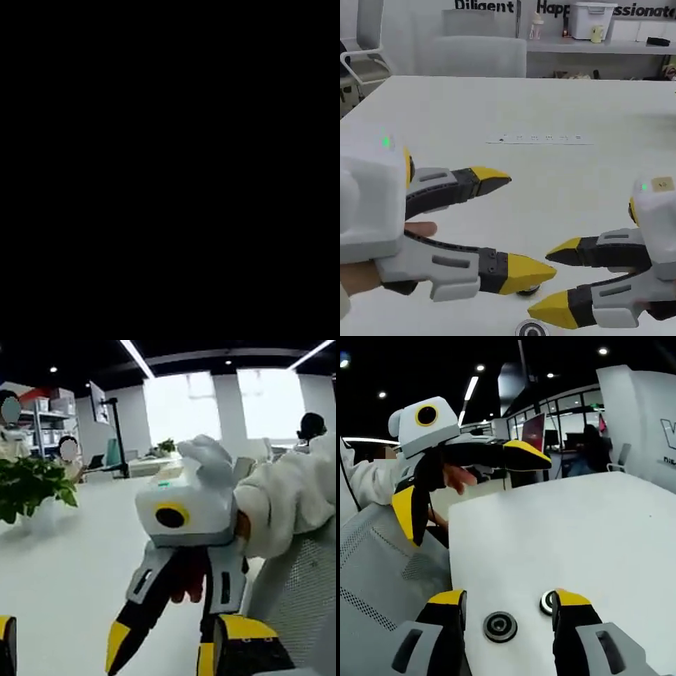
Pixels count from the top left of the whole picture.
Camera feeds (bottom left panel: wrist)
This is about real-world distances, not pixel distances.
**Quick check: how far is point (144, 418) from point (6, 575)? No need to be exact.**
5514 millimeters

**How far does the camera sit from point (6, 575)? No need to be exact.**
506 millimeters

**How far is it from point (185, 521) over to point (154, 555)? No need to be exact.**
54 millimeters

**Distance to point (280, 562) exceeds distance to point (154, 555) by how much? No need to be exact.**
72 millimeters

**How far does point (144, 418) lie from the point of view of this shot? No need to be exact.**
5535 millimeters

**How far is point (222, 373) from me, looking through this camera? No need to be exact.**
5127 millimeters

